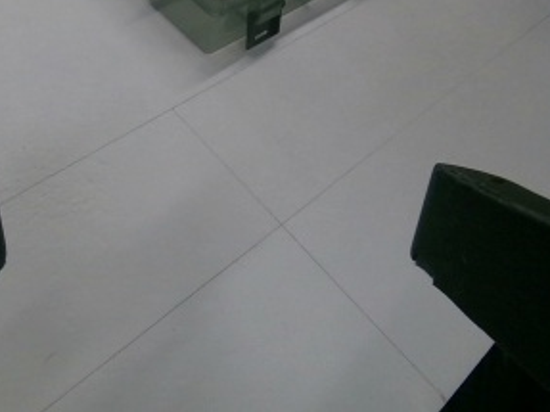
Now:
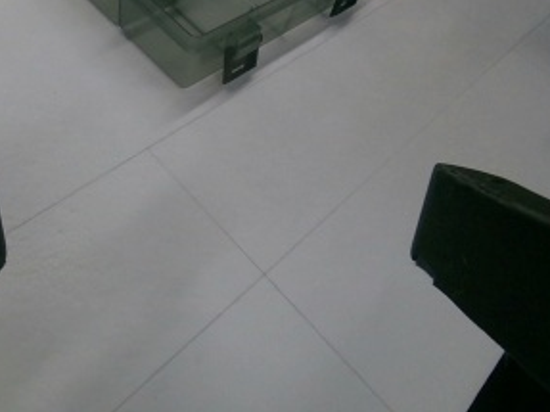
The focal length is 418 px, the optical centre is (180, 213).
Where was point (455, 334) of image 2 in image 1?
hidden
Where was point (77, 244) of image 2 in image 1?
[106, 192]
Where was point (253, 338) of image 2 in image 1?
[269, 281]
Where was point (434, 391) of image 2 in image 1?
[447, 339]
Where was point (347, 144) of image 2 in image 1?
[369, 107]
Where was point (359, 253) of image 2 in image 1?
[376, 209]
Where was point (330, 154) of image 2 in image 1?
[351, 116]
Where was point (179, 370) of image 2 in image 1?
[197, 306]
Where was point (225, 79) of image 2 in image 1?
[248, 45]
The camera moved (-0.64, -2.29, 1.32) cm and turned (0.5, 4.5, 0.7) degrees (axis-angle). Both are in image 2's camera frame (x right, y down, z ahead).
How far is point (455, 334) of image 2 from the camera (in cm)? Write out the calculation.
Same point in image 1: hidden, so can't triangulate
Estimated depth ≈ 21.0 cm
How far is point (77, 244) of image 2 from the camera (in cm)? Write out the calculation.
Same point in image 1: (106, 192)
Lens distortion: small
Corrected for the turn = (106, 192) rotated by (-0.5, -4.5, -0.7) degrees = (71, 196)
Parallax in y = 196 - 244 = -48 px
Pixels from centre = 196 - 213 = -17 px
Depth = (focal length * move down - pixels from centre * move ahead) / parallax = (418 * (-2.29) - (-17) * 1.32) / (-48) = (-957.22 - (-22.44)) / (-48) = -934.78 / (-48) = 19.5 cm
